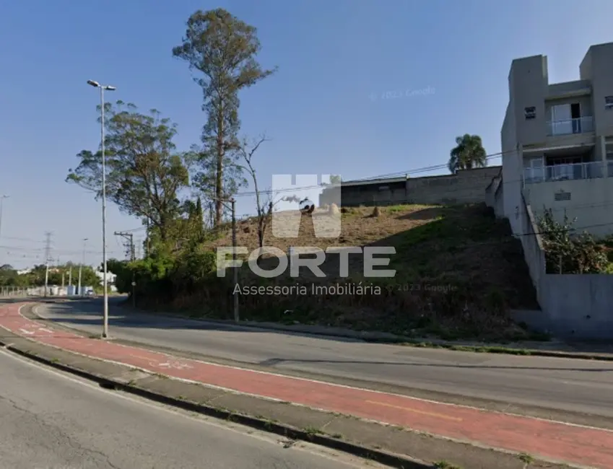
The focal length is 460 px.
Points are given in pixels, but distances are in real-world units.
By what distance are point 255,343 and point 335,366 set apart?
5.98 m

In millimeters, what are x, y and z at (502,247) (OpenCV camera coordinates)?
(11732, 755, 27719)

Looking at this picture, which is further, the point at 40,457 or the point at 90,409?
the point at 90,409

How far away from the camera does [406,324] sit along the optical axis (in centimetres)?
2177

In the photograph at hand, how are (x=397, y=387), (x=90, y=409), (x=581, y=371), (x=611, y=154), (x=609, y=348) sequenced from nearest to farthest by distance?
(x=90, y=409) → (x=397, y=387) → (x=581, y=371) → (x=609, y=348) → (x=611, y=154)

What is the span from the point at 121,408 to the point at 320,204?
4383 cm

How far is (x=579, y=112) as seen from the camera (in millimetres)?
29453

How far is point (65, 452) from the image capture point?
19.2 ft

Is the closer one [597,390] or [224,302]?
[597,390]

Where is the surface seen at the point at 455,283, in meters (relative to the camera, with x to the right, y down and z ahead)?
(7.23, 2.40, 22.55)

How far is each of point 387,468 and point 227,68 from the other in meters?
40.6

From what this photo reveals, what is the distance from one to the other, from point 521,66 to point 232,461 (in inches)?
1212

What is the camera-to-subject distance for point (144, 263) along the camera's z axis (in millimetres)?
40125

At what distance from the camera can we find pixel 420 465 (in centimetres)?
532

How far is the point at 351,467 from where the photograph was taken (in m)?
5.43

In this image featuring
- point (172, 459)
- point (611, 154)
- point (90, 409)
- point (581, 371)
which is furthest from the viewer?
point (611, 154)

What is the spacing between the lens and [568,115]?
96.8ft

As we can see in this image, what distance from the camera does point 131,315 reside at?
112ft

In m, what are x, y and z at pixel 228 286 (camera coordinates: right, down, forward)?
(-5.24, 3.47, 31.19)

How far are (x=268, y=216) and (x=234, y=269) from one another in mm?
10693

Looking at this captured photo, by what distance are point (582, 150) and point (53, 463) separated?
33.0 m

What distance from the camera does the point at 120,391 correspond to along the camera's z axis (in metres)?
9.93

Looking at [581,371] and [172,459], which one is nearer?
[172,459]
